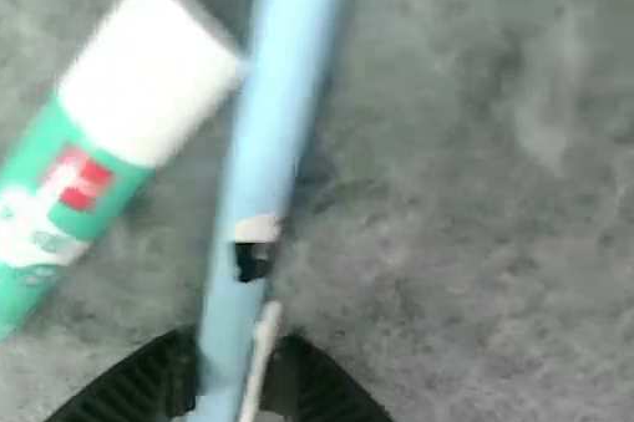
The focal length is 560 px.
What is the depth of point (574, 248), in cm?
10.2
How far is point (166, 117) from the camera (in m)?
0.08
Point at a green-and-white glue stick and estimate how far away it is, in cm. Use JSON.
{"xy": [156, 69], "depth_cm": 7.6}
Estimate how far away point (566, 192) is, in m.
0.10
